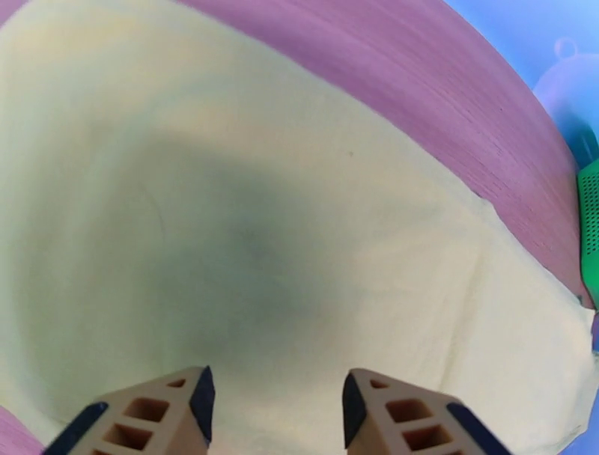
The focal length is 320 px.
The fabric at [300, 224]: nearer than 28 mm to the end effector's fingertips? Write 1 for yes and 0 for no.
0
